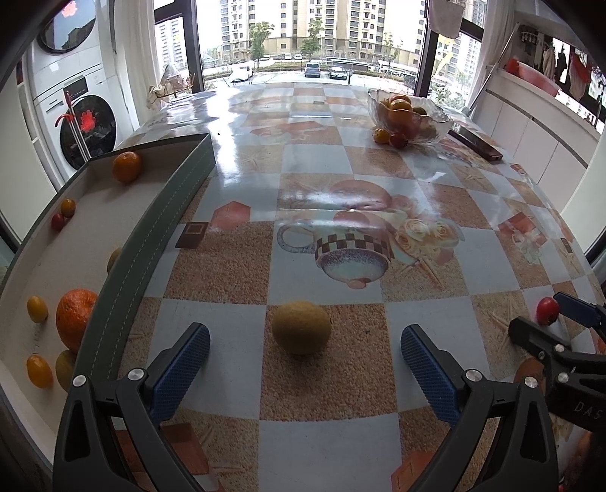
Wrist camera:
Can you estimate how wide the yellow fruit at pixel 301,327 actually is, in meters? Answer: About 0.027 meters, judging by the image.
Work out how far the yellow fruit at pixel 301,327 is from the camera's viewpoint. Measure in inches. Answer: The depth is 3.8 inches.
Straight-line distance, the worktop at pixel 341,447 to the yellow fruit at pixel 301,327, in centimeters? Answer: Best guess: 6.1 centimeters.
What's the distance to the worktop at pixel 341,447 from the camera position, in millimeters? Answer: 79 millimeters, roughly.
